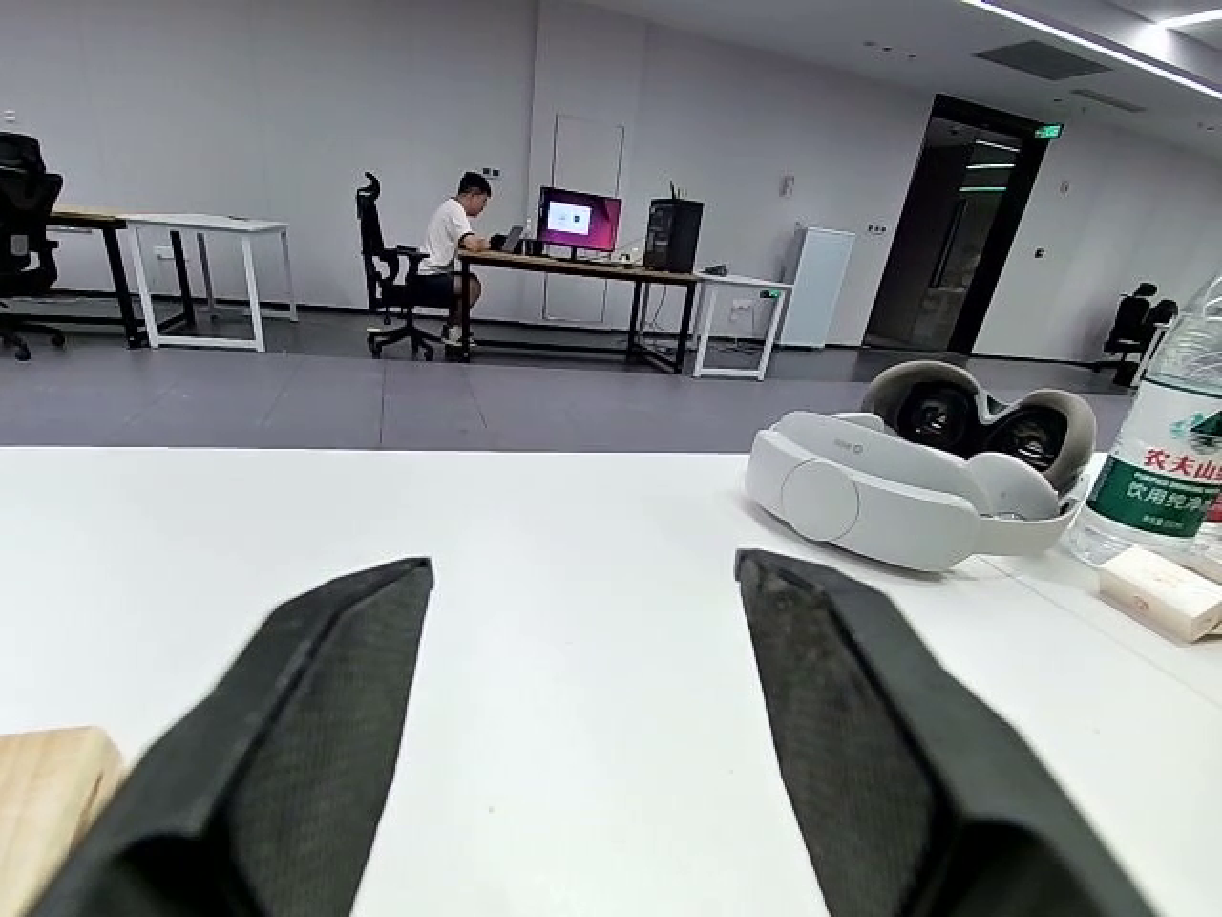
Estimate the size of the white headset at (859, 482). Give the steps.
Real span ≈ 18.9 cm
Endpoints: (752, 450), (1054, 541)
Span in pixels = √((1054 - 752)² + (541 - 450)²) = 315 px
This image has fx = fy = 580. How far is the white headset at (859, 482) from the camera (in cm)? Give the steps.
Distance = focal length · real span / span in pixels = 580 · 18.9 / 315 = 34.8 cm
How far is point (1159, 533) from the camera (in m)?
0.356
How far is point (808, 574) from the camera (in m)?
0.078
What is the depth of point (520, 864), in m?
0.162
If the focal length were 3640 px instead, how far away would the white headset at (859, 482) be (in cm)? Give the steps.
Distance = focal length · real span / span in pixels = 3640 · 18.9 / 315 = 218.4 cm
